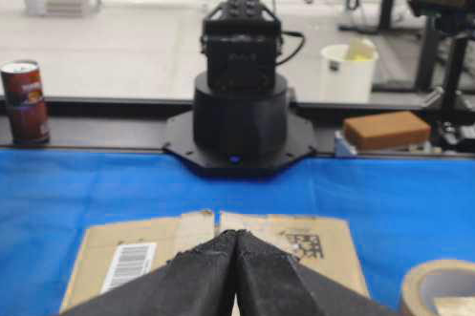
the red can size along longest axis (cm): 11.7
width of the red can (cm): 5.2
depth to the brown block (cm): 83.2
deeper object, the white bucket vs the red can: white bucket
